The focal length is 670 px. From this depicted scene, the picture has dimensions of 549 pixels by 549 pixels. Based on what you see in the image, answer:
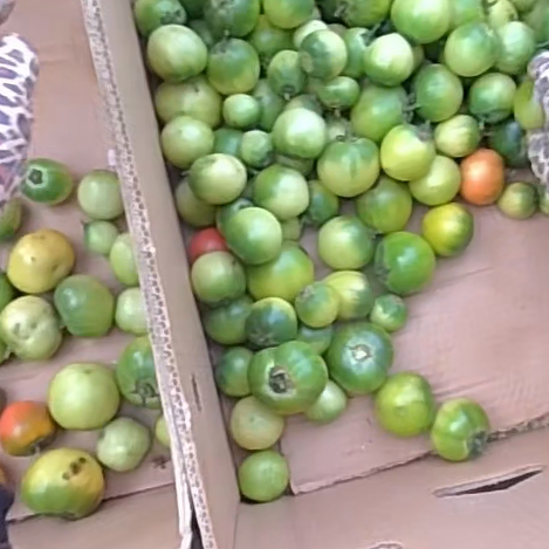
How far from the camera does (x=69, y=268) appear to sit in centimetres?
49.8

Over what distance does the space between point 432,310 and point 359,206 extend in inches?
3.94

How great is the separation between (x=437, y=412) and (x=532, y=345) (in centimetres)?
9.9

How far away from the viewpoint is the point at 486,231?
0.523m

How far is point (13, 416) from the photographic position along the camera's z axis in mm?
468

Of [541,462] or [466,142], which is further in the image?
[466,142]

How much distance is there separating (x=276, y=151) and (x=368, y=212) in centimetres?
8.2

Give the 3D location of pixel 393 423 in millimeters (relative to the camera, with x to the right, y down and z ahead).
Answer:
(85, 106, 469)

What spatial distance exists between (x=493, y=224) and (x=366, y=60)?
0.541 feet

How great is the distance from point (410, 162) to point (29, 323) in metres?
0.287

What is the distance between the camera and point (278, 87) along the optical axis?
0.486 metres

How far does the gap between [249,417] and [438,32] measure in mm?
296

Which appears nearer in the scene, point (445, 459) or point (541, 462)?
point (541, 462)

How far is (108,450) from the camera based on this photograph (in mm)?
470

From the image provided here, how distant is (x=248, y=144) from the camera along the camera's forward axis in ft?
1.574

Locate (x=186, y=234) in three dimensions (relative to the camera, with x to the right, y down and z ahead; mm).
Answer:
(-66, -30, 513)

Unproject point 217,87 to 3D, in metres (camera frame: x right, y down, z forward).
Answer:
(-0.041, -0.135, 0.490)

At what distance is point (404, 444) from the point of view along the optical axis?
0.495 metres

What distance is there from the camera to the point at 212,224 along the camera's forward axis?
0.501m

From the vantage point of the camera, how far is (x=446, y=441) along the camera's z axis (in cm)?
47.3
